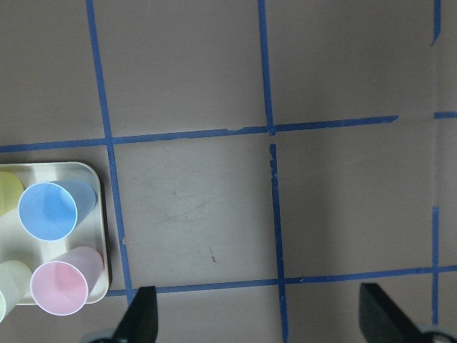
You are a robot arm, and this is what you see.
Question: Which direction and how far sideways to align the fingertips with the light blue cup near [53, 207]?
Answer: left by 24.7 centimetres

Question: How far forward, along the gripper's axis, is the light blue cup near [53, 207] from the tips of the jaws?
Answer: 27.6 centimetres

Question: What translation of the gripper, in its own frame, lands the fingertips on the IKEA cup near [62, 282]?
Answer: left by 24.3 centimetres / down by 12.4 centimetres / forward by 28.2 centimetres

